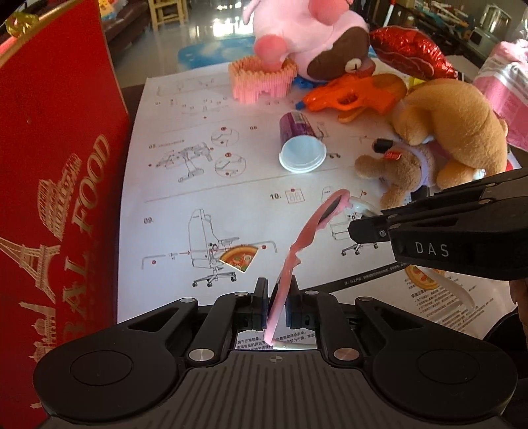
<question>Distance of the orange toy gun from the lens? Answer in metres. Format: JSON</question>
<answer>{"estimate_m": 0.29}</answer>
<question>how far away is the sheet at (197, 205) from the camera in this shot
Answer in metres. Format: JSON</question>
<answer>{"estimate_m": 0.25}</answer>
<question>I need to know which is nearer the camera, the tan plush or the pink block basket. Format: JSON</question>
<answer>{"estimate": "tan plush"}</answer>
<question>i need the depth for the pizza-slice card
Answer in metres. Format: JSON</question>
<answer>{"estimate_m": 0.22}</answer>
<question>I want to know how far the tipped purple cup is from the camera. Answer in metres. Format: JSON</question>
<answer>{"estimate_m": 0.25}</answer>
